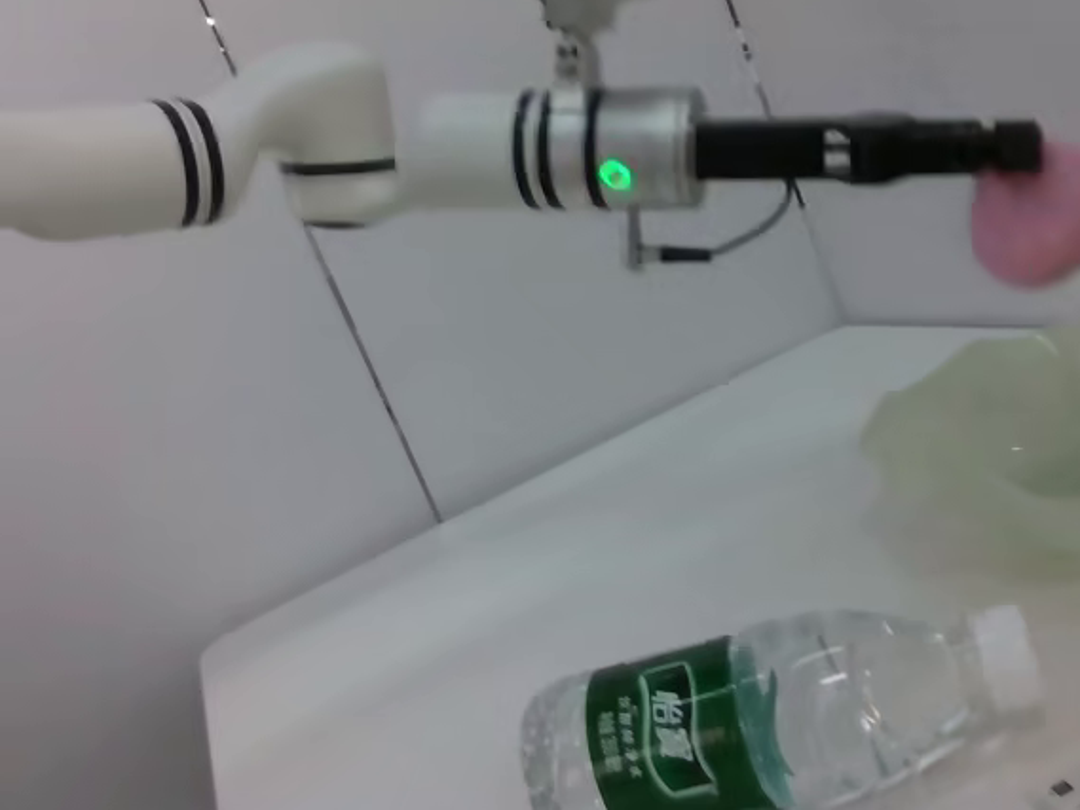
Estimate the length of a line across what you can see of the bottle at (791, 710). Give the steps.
Actual span ≈ 18.4 cm
Edges: (525, 717), (1038, 705)
Span in the image = √((1038 − 525)² + (717 − 705)²) = 513 px
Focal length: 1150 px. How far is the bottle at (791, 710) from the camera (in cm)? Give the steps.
Depth = focal length × actual span / span in the image = 1150 × 18.4 / 513 = 41.2 cm
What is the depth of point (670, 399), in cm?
102.7
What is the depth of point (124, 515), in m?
0.887
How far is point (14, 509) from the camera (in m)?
0.862
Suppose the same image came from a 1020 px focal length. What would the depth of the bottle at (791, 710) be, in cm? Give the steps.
Depth = focal length × actual span / span in the image = 1020 × 18.4 / 513 = 36.6 cm
